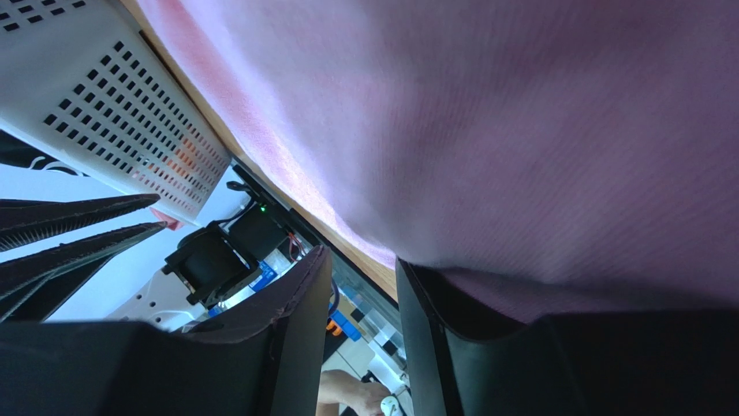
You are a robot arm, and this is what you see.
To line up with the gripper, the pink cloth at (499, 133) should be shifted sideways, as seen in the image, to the left.
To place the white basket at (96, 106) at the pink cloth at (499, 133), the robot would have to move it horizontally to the right in the image.
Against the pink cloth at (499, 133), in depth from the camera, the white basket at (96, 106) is farther.
